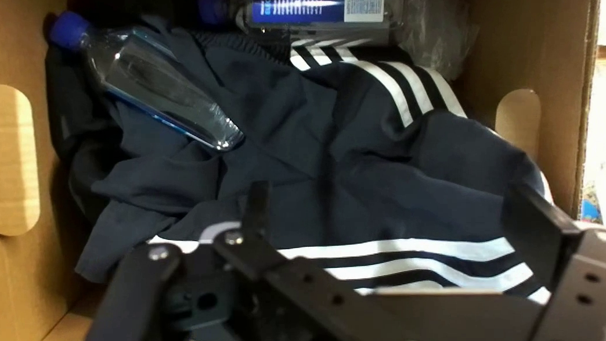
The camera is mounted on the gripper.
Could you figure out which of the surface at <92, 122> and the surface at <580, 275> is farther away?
Depth comparison of the surface at <92, 122> and the surface at <580, 275>: the farther is the surface at <92, 122>.

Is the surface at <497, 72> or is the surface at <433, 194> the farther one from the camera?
In this photo, of the surface at <497, 72> and the surface at <433, 194>, the more distant one is the surface at <497, 72>.

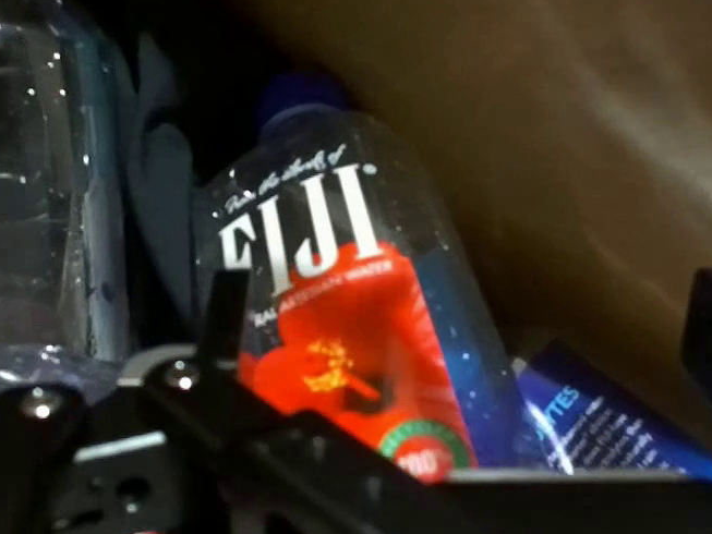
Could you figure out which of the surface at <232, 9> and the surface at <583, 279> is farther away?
Depth comparison of the surface at <232, 9> and the surface at <583, 279>: the farther is the surface at <232, 9>.

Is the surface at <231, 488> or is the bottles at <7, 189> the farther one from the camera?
In this photo, of the surface at <231, 488> and the bottles at <7, 189>, the more distant one is the bottles at <7, 189>.

